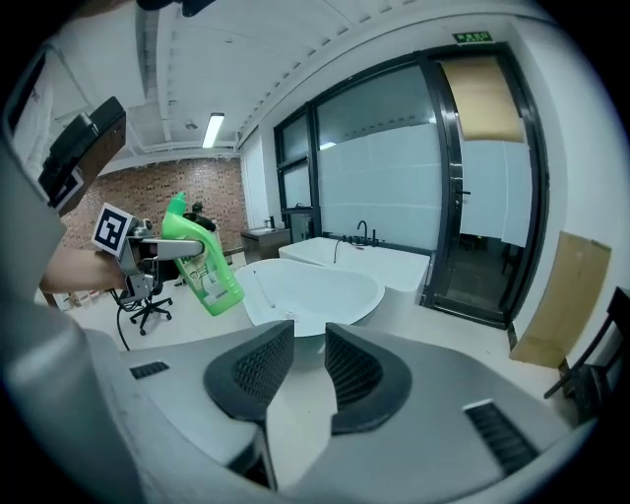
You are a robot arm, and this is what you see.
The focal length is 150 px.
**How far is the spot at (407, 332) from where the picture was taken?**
102 centimeters

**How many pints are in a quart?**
Two pints.

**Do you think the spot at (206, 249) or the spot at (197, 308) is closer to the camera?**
The spot at (206, 249)

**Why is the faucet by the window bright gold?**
The faucet by the window is black, not gold.

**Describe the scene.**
A wide, fisheye view shows a bright room with white bathtubs, a brick-patterned wall and large dark-framed glass panels. A gripper with black ridged fingertips is in the foreground, and on the left another gripper holds a green container. A rolling chair stands on the pale floor in the background.

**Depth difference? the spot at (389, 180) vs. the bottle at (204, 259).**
107 centimeters

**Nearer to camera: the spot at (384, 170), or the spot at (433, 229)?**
The spot at (433, 229)

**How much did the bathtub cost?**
The photo can't tell.

